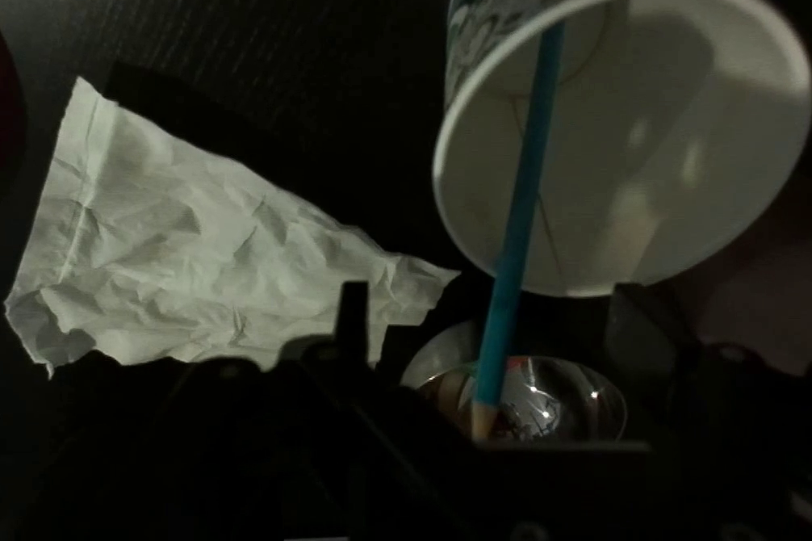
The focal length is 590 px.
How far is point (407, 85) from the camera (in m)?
0.250
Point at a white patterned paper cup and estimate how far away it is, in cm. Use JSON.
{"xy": [625, 145], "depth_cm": 19.0}
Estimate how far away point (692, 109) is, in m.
0.171
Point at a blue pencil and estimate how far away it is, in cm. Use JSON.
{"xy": [518, 219], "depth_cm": 16.1}
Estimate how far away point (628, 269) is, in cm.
16.5
